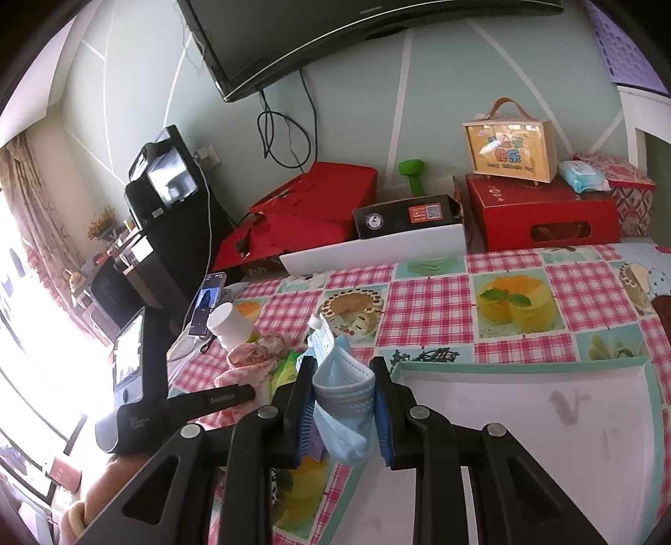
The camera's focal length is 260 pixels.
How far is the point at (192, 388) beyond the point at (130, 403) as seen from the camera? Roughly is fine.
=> Around 274 mm.
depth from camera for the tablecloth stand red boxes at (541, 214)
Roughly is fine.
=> Around 349 mm.
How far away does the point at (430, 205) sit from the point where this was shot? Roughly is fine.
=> Around 415 mm.
